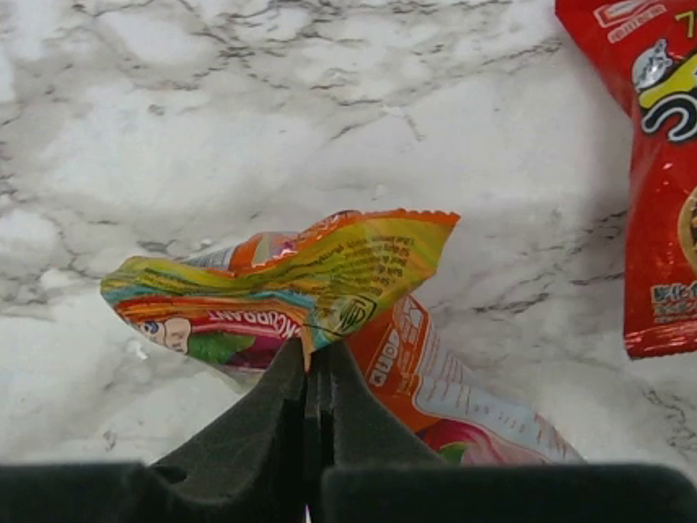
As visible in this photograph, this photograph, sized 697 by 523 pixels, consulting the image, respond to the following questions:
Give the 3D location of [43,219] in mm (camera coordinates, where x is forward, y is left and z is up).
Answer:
(294, 141, 20)

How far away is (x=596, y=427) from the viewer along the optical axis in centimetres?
26.2

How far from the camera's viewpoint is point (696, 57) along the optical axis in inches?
8.23

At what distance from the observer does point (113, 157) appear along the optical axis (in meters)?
0.287

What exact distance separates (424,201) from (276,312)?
0.445 ft

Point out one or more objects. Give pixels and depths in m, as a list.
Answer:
- orange-yellow snack packet (310, 269): 0.144 m
- table (33, 72): 0.291 m

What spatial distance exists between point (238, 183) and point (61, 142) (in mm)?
87

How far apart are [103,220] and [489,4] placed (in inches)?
7.52

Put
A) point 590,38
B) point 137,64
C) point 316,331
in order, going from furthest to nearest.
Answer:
point 137,64 → point 590,38 → point 316,331

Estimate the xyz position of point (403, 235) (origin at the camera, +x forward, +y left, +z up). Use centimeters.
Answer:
(14.3, -1.2, 0.6)

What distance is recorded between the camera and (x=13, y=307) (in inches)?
11.76

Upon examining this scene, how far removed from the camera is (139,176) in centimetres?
28.6

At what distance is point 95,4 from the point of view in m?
0.285

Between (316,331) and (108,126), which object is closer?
(316,331)

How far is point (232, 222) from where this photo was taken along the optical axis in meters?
0.281

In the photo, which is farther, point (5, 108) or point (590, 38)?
point (5, 108)

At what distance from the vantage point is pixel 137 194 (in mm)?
286

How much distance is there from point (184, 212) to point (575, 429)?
0.624ft
